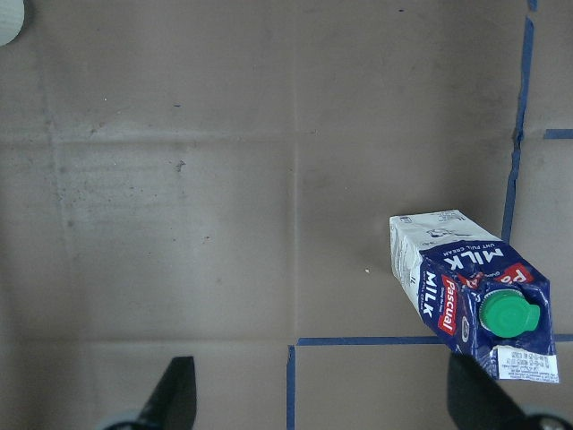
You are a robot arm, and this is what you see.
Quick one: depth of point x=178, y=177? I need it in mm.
437 mm
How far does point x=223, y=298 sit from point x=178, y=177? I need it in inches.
5.7 in
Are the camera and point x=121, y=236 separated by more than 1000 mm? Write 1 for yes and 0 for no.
0
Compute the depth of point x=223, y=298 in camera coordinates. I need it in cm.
47.2 cm
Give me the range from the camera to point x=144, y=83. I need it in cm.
41.3 cm
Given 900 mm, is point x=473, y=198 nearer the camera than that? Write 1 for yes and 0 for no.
1
